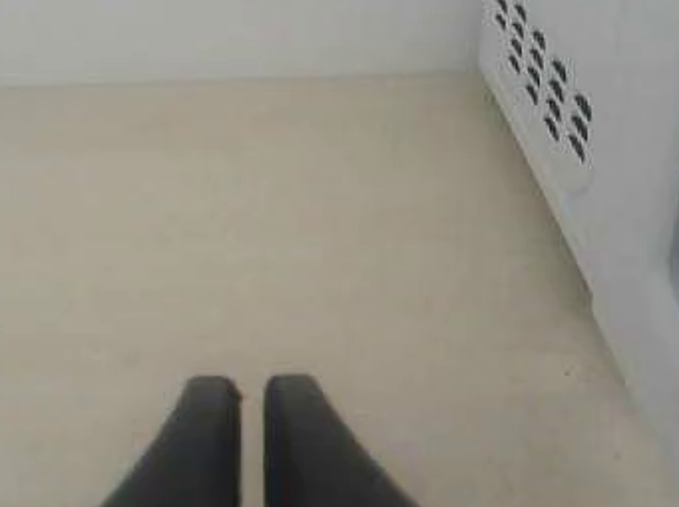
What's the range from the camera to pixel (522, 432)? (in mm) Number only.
389
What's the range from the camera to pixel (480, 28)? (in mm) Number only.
653
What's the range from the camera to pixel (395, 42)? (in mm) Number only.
658
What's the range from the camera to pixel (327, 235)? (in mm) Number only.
505
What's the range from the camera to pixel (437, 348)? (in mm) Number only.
429
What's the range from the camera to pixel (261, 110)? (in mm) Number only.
629
